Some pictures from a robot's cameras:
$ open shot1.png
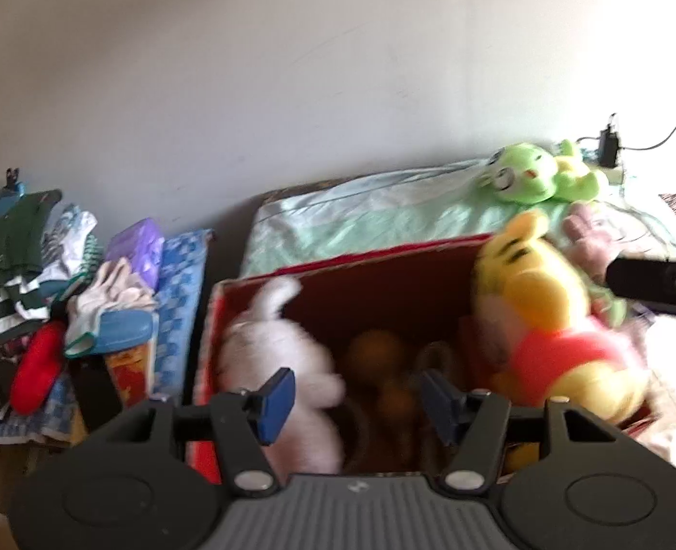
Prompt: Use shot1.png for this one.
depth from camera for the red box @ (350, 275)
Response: 28cm

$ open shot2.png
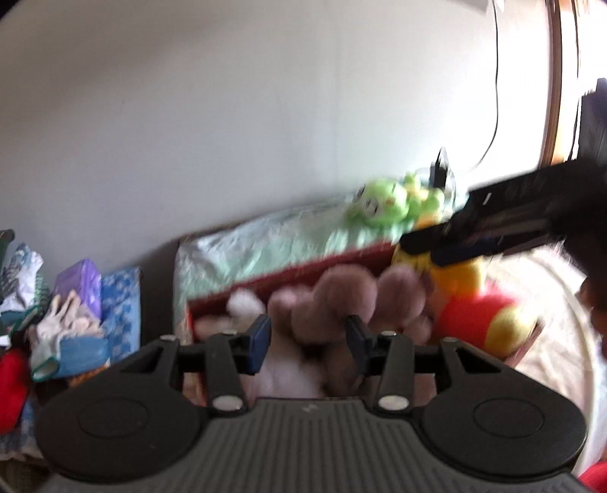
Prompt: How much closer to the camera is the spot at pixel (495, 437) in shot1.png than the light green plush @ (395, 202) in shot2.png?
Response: 47cm

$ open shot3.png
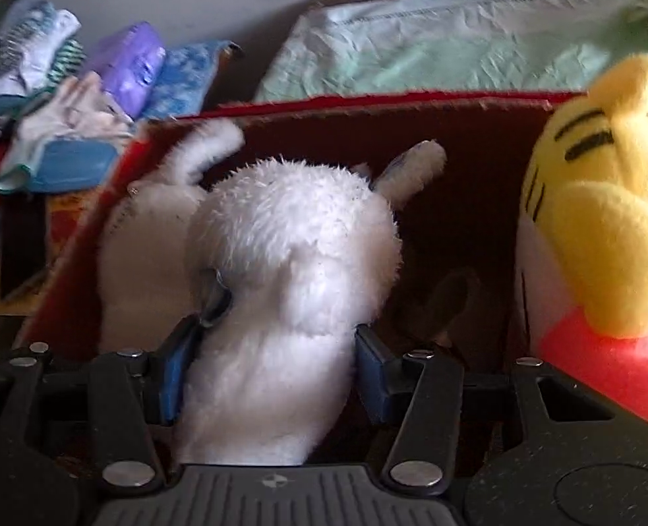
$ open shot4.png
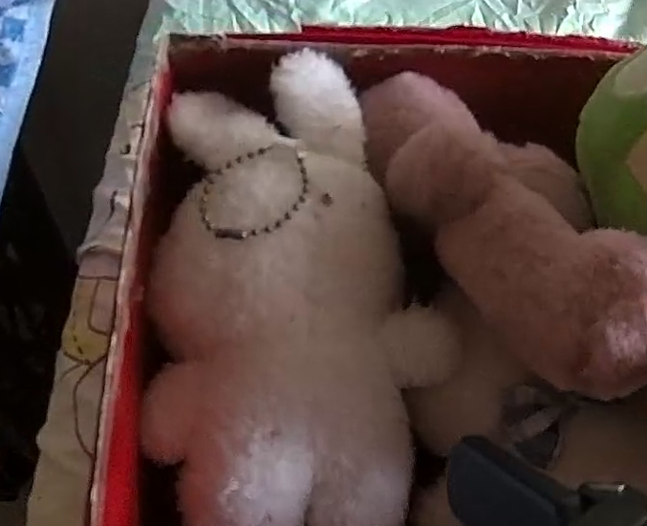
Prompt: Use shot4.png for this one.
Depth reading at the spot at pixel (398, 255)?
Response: 20cm

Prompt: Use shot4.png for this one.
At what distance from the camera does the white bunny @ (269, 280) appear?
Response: 18cm

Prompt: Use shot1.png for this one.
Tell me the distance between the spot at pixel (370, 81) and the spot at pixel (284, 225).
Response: 28cm

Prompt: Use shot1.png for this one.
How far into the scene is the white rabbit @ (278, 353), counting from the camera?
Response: 22cm

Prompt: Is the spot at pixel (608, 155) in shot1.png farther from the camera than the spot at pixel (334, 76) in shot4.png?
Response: Yes

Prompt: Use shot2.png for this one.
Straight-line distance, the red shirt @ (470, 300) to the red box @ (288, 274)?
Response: 17cm

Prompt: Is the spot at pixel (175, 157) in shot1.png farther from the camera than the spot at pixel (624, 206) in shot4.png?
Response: Yes

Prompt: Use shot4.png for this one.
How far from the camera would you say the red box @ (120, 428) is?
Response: 17cm

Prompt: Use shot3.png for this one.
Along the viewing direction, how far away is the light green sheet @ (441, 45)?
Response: 42cm

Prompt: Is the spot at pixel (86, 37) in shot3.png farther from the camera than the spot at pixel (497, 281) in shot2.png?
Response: Yes

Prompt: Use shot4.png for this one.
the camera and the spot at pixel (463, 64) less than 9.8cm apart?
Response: No

